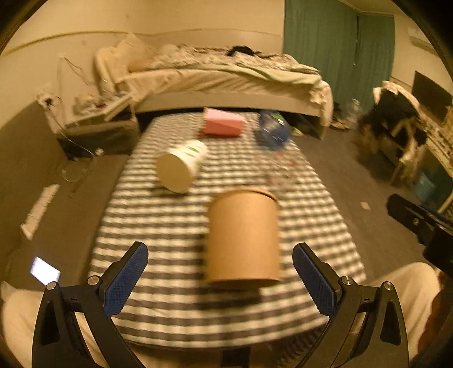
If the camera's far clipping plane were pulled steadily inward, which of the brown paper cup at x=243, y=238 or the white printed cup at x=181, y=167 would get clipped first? the white printed cup
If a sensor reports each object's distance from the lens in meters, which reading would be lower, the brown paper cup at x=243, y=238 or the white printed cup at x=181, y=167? the brown paper cup
